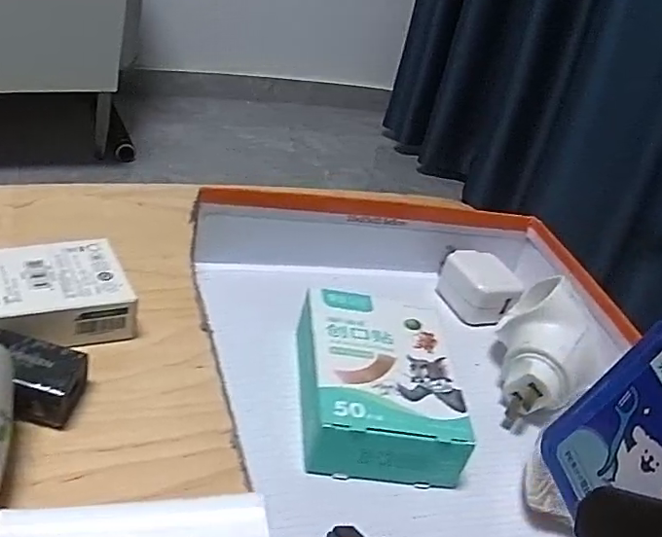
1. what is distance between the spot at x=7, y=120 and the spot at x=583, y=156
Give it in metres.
about 1.170 m
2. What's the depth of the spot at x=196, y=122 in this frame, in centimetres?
about 163.2 cm
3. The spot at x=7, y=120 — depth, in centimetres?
about 144.4 cm
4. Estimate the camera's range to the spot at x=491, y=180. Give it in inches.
about 59.6 in
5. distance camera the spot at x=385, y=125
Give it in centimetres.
about 182.2 cm
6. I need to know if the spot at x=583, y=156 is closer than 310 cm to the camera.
yes
